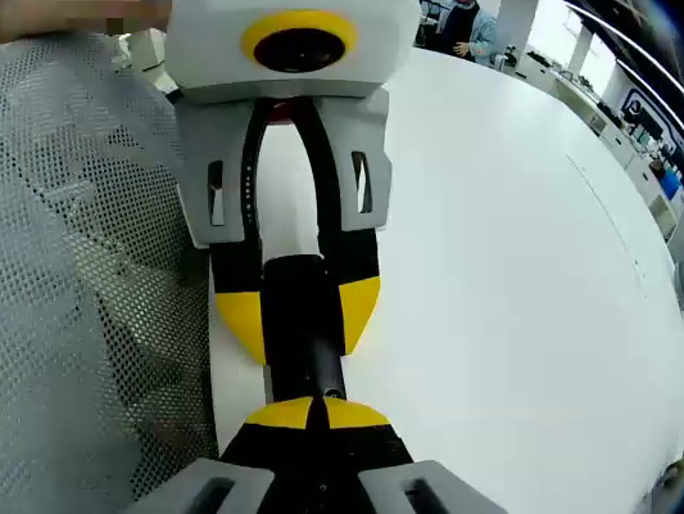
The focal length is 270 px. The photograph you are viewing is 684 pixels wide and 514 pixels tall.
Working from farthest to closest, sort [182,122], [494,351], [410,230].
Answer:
[410,230], [494,351], [182,122]

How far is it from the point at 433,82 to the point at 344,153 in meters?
0.46

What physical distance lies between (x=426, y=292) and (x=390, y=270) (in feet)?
0.10

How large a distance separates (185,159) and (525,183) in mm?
363

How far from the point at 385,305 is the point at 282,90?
143 mm

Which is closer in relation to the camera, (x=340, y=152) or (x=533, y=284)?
(x=340, y=152)

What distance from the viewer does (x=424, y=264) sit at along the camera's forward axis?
200 mm

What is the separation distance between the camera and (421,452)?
0.13 meters

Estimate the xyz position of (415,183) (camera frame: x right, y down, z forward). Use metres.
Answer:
(0.071, -0.071, 0.246)

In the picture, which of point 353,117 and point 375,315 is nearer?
point 353,117

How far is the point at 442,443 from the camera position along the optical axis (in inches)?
5.25

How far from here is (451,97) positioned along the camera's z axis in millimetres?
388

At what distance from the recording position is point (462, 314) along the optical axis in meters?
0.18

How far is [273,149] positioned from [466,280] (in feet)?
0.70

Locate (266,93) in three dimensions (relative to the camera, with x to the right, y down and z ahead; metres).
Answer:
(-0.027, -0.063, 0.086)

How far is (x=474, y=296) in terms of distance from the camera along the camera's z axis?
0.625 ft

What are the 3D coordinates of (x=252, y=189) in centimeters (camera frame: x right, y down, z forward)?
(-3.9, -3.0, 11.2)

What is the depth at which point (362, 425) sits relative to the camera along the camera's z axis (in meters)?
0.08

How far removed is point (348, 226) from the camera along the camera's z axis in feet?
0.39

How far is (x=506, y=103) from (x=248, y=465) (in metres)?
0.69

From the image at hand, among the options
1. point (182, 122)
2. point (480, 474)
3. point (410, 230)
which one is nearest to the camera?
point (182, 122)

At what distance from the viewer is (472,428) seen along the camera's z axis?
0.14m

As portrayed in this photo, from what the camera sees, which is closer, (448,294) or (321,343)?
(321,343)
